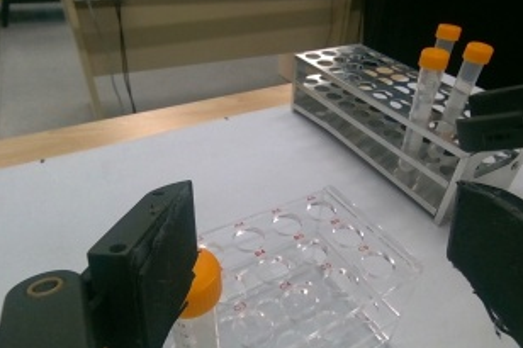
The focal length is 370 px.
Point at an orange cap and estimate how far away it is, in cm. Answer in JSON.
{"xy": [206, 287], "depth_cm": 10.4}
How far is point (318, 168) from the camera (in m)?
0.373
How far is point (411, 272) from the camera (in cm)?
18.2
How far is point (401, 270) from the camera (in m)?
0.183
